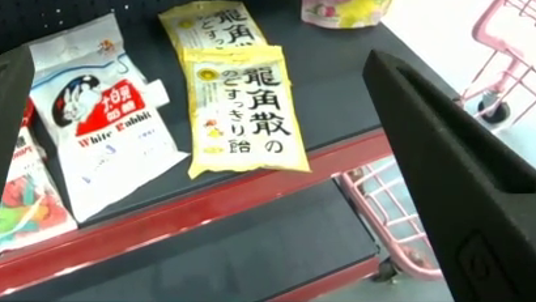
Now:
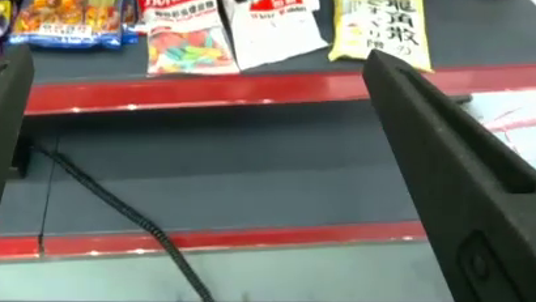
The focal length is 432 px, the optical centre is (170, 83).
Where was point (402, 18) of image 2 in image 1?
[266, 98]
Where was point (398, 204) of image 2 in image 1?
[308, 260]
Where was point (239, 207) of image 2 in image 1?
out of view
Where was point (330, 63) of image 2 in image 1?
[193, 181]
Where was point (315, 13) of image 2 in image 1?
[164, 111]
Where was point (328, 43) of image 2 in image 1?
[186, 154]
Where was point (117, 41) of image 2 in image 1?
out of view
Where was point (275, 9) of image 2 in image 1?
[110, 125]
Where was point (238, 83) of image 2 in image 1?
[78, 243]
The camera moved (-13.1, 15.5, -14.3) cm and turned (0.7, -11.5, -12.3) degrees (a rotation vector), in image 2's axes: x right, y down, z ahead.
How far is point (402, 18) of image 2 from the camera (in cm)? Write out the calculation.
In image 1: (266, 98)
Lens distortion: small
Without the rotation = (266, 98) rotated by (-0.7, 11.5, 12.3) degrees = (355, 136)
Shift in y = 136 - 18 = 118 px
Pixels from centre = 136 - 83 = 53 px
Depth = (focal length * move down - pixels from centre * move ahead) / shift = (432 * 15.5 - 53 * (-14.3)) / 118 = (6696 - (-757.9)) / 118 = 7453.9 / 118 = 63.2 cm
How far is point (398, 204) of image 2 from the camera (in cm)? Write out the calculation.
In image 1: (308, 260)
Lens distortion: small
Without the rotation = (308, 260) rotated by (-0.7, 11.5, 12.3) degrees = (365, 318)
Shift in y = 318 - 204 = 114 px
Pixels from centre = 318 - 83 = 235 px
Depth = (focal length * move down - pixels from centre * move ahead) / shift = (432 * 15.5 - 235 * (-14.3)) / 114 = (6696 - (-3360.5)) / 114 = 10056.5 / 114 = 88.2 cm
